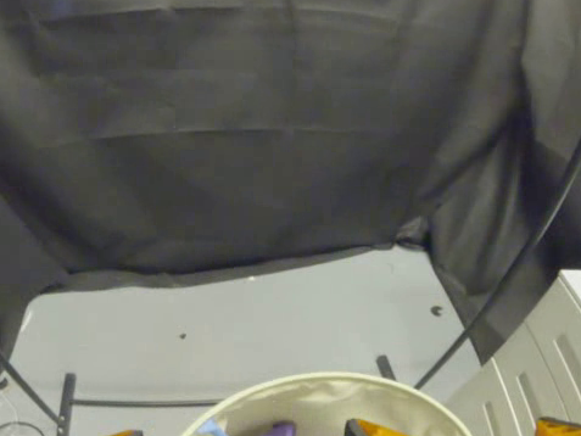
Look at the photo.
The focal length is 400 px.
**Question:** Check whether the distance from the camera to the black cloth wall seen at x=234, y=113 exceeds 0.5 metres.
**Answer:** Yes

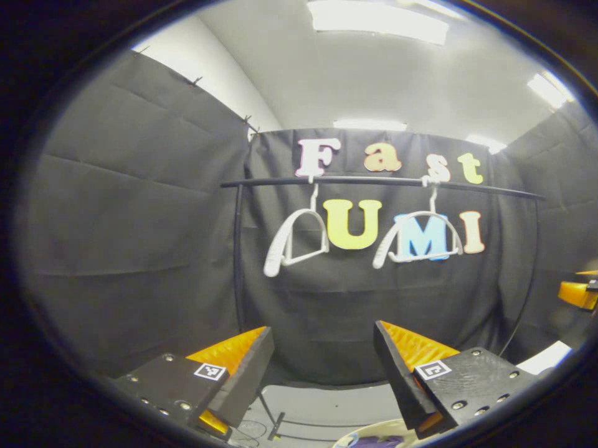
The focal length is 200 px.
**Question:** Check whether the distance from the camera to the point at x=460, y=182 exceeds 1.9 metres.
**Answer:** No

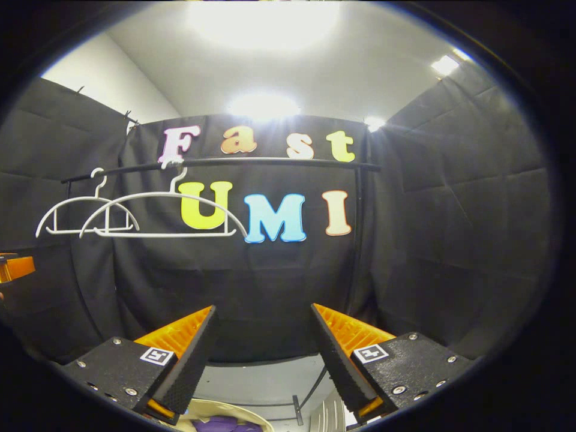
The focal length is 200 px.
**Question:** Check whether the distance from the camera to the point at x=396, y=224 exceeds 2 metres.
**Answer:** No

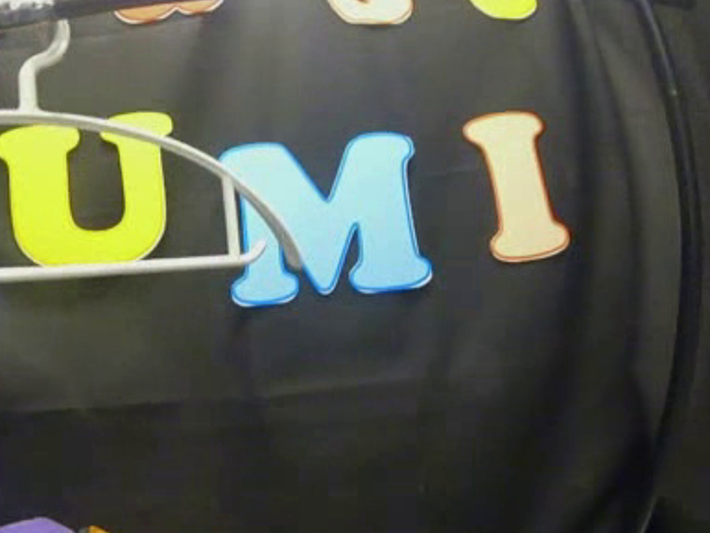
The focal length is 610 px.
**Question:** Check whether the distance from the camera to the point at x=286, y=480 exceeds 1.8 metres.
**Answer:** No

